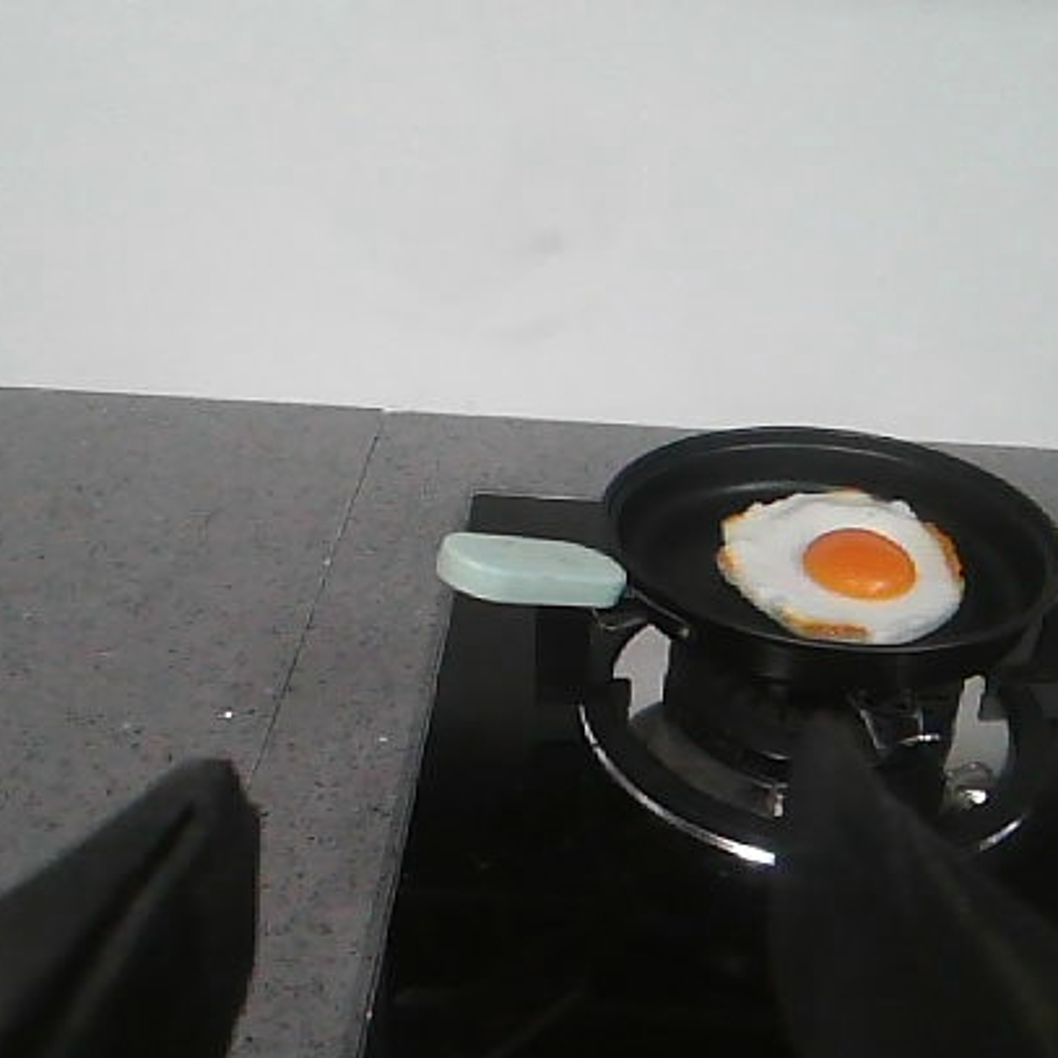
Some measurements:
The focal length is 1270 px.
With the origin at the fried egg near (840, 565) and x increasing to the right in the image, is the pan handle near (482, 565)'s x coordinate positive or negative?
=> negative
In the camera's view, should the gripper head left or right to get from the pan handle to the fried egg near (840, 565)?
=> right
